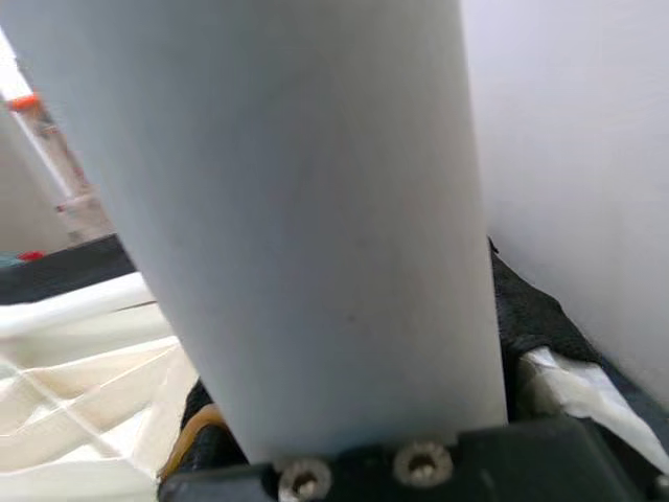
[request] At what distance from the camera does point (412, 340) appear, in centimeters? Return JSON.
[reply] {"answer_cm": 6.0}
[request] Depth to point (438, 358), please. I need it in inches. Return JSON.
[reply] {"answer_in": 2.5}
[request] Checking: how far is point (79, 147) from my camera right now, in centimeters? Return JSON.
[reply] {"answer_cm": 5.2}
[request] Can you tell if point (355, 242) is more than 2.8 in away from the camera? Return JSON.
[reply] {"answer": false}
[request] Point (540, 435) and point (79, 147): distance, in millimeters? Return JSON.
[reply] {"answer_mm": 74}
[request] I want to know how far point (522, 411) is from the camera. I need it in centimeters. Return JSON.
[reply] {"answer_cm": 7.4}
